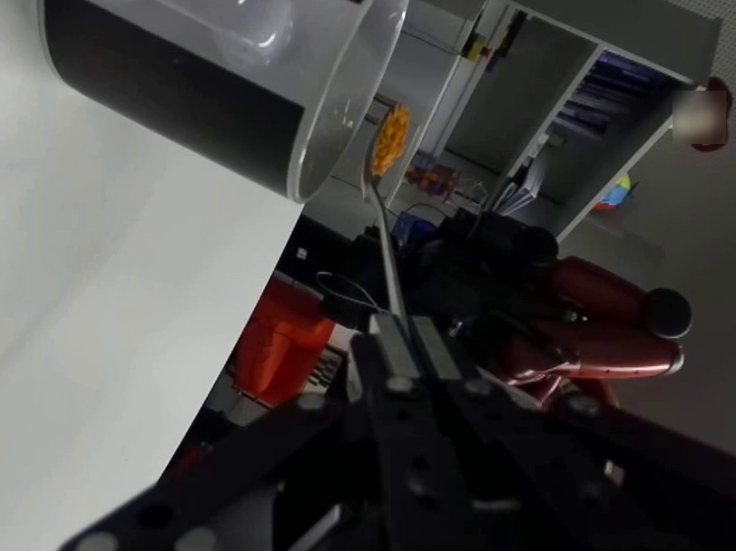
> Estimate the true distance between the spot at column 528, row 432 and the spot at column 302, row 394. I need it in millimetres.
42 millimetres
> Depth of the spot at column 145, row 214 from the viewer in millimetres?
345 millimetres
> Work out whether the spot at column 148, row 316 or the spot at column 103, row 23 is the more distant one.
the spot at column 148, row 316
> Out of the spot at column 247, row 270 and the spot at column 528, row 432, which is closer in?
the spot at column 528, row 432
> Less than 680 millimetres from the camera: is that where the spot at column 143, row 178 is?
yes
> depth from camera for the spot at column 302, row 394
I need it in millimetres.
121 millimetres
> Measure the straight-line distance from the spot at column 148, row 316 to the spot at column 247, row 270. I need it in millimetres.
240 millimetres
